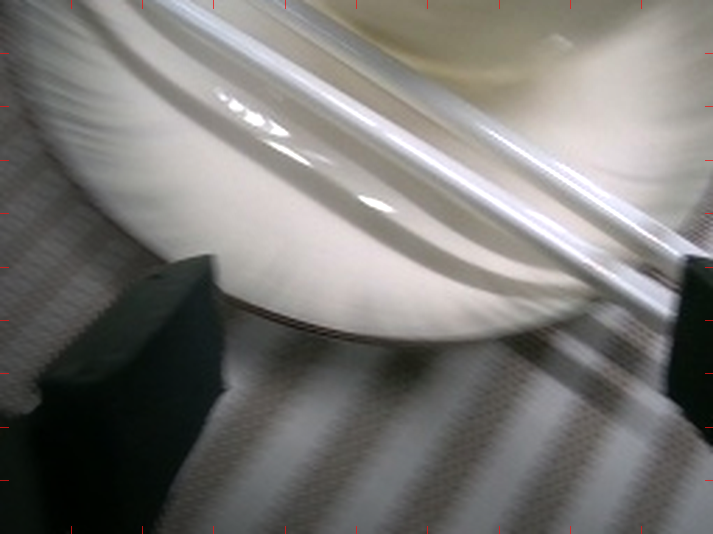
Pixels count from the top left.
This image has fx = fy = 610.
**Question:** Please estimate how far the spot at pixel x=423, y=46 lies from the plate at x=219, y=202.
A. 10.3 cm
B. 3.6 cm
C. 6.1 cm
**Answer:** C. 6.1 cm

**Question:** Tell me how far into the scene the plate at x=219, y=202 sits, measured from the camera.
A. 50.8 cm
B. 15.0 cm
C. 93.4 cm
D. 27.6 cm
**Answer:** B. 15.0 cm

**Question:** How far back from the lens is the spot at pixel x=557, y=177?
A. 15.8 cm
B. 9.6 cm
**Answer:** A. 15.8 cm

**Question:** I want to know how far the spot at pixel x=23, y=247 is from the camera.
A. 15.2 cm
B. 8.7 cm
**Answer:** A. 15.2 cm

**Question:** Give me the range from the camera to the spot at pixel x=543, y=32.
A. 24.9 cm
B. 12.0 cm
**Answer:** B. 12.0 cm

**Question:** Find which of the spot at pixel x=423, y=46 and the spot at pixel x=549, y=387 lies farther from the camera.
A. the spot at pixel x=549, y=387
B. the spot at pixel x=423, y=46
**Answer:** A. the spot at pixel x=549, y=387

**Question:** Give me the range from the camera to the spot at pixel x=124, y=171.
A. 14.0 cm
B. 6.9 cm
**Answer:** A. 14.0 cm

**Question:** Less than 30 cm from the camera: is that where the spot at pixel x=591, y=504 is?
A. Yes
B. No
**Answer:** A. Yes

